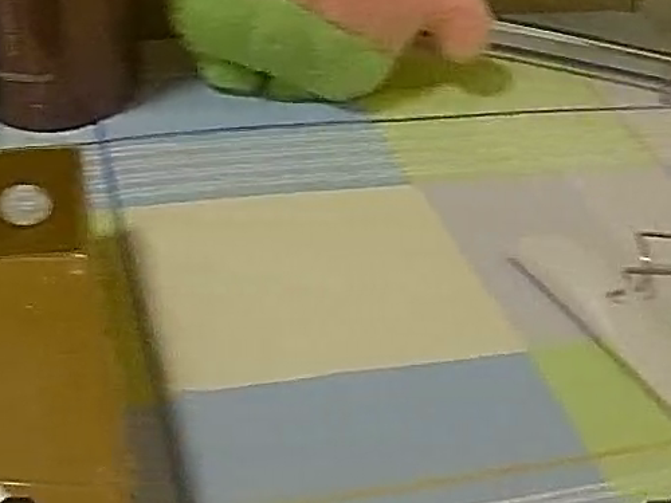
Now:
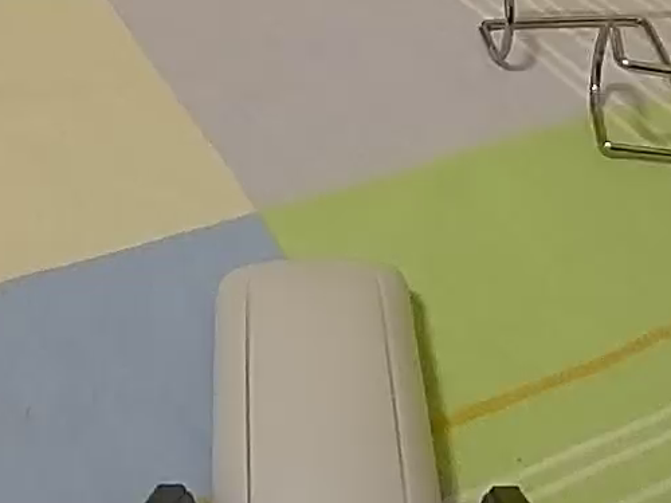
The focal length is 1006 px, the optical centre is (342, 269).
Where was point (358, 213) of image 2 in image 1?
[570, 359]
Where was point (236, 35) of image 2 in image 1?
[508, 252]
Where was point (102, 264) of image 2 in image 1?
[452, 363]
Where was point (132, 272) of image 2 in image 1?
[467, 369]
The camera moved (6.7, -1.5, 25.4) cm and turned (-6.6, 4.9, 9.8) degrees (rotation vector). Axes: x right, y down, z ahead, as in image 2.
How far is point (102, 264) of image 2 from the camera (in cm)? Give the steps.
Same point in image 1: (452, 363)
Lens distortion: small
Without the rotation = (452, 363) rotated by (6.6, -4.9, -9.8) degrees = (370, 235)
Parallax in x = 370 - 102 = 268 px
Pixels from centre = 370 - 342 = 28 px
Depth = (focal length · move right - pixels from centre · move ahead) / parallax = (1006 · 6.7 - 28 · 25.4) / 268 = (6740.2 - 711.2) / 268 = 6029 / 268 = 22.5 cm
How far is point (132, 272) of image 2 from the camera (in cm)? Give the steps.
Same point in image 1: (467, 369)
Lens distortion: small
Without the rotation = (467, 369) rotated by (6.6, -4.9, -9.8) degrees = (386, 238)
Parallax in x = 386 - 132 = 254 px
Pixels from centre = 386 - 342 = 44 px
Depth = (focal length · move right - pixels from centre · move ahead) / parallax = (1006 · 6.7 - 44 · 25.4) / 254 = (6740.2 - 1117.6) / 254 = 5622.6 / 254 = 22.1 cm
